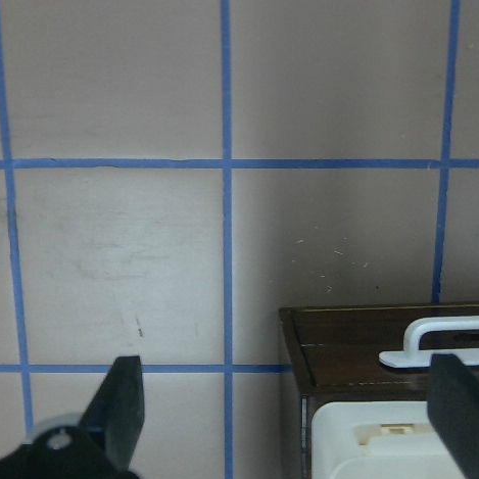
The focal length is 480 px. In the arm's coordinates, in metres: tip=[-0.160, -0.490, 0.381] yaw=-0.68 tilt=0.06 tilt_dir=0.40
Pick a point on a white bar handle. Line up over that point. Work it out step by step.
White bar handle: at (475, 356)
Where the gripper would land: (259, 226)
Gap right in the image ≈ 0.172 m
Gap up in the image ≈ -0.091 m
Image right, in the arm's axes = (cos(yaw), sin(yaw)) = (cos(-0.68), sin(-0.68)) = (0.778, -0.629)
Image up, in the arm's axes = (-sin(yaw), cos(yaw)) = (0.629, 0.778)
Move = gap right × image right + gap up × image up = 0.172 × (0.778, -0.629) + (-0.091) × (0.629, 0.778) = (0.077, -0.179) m
New position = tip + move = (-0.160, -0.490) + (0.077, -0.179) = (-0.083, -0.669) m
Distance to move = √(0.077² + (-0.179)²) = 0.195 m
Lined up to begin with (within 0.02 m)? 0.195 ≥ 0.02, so no
